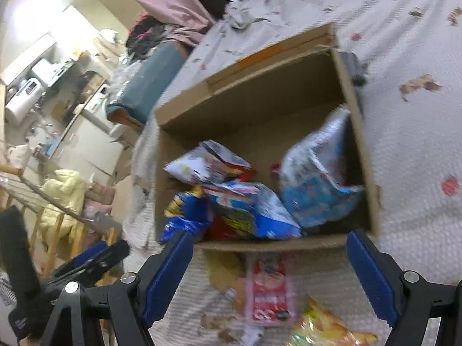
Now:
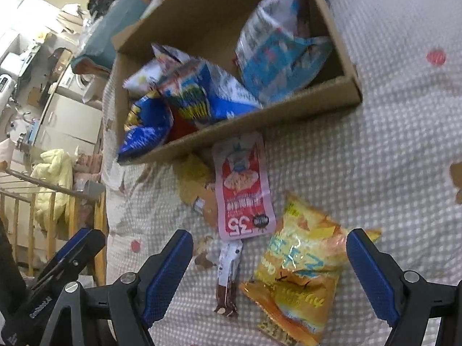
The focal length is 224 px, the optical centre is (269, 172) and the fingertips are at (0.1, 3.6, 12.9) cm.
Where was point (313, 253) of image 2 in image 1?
out of view
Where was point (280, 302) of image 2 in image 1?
out of view
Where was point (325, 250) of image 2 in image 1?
out of view
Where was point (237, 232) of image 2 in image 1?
[261, 321]
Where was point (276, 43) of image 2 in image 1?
[320, 184]
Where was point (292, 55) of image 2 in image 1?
[332, 198]
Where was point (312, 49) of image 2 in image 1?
[349, 196]
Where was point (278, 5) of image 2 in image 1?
[325, 146]
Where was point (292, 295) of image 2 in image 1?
out of view
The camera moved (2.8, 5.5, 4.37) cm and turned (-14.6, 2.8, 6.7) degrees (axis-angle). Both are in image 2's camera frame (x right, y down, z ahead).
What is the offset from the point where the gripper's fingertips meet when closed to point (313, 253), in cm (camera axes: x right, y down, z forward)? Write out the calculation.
In image 1: out of view, so can't triangulate
Estimated depth ≈ 14.5 cm
Right of the camera ≈ 3.0 cm
Down from the camera ≈ 5.6 cm
From the fingertips = (right, down, depth) − fingertips = (3.0, 5.6, 14.5) − (0.1, 3.6, 12.9) = (2.9, 2.0, 1.6) cm
Is that point where the fingertips would close? no
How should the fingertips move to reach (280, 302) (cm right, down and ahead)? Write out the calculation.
In image 1: out of view, so can't triangulate
Estimated depth ≈ 14.6 cm
Right of the camera ≈ 0.8 cm
Down from the camera ≈ 9.7 cm
From the fingertips = (right, down, depth) − fingertips = (0.8, 9.7, 14.6) − (0.1, 3.6, 12.9) = (0.7, 6.1, 1.7) cm
Is that point where the fingertips would close? no
